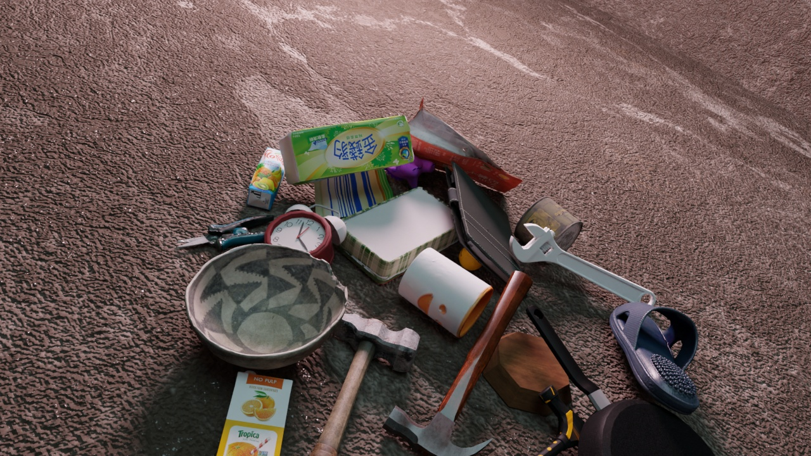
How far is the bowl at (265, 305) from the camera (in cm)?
68.0
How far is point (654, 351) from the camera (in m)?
0.765
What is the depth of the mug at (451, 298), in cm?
80.0
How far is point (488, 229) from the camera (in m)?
0.919
